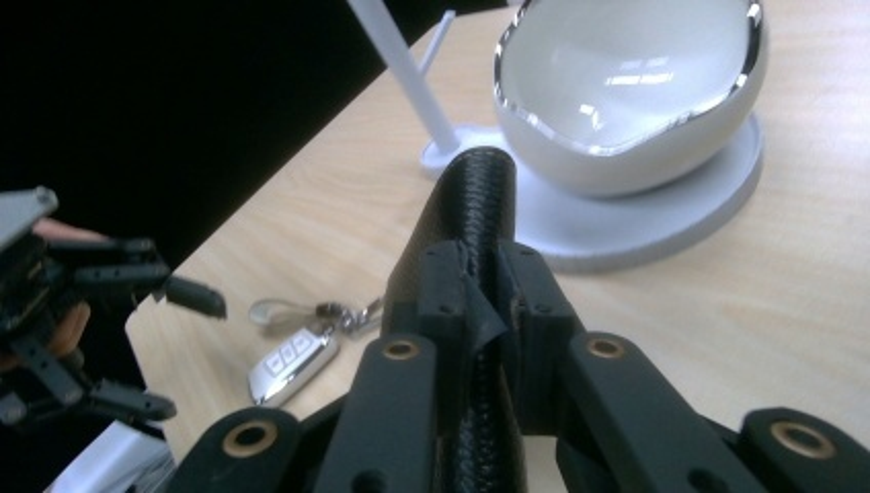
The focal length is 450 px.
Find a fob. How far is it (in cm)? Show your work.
Location: (288, 366)
Edges: (252, 400), (328, 330)
Size in pixels = √((328 - 252)² + (400 - 330)²) = 103 px
True size ≈ 6.6 cm
Depth = focal length × true size / size in pixels = 450 × 6.6 / 103 = 28.8 cm
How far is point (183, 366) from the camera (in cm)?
38.3
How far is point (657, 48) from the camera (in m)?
0.233
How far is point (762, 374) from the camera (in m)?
0.183
